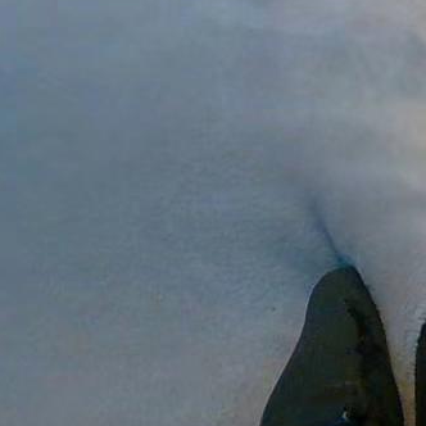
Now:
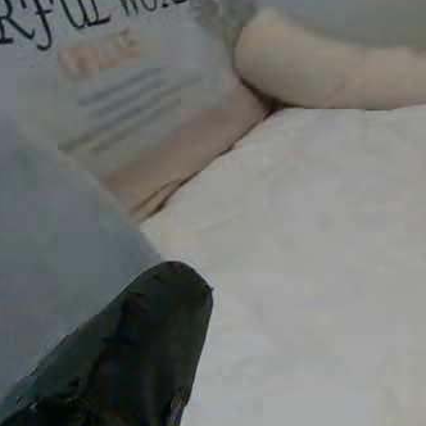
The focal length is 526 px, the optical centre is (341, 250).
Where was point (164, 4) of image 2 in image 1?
out of view
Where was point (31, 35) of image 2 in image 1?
out of view
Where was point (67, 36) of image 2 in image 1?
out of view
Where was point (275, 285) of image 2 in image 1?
out of view
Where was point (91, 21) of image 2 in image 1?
out of view
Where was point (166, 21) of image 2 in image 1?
out of view
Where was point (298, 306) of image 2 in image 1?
out of view
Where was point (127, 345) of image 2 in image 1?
on the gripper
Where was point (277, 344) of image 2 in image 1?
out of view
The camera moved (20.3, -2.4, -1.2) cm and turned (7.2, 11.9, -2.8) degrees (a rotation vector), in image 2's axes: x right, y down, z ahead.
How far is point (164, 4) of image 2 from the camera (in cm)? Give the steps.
Match in image 1: out of view, so can't triangulate
Depth ~ 86.8 cm
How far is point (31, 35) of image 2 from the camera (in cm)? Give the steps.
Match in image 1: out of view, so can't triangulate
Depth ~ 61.2 cm
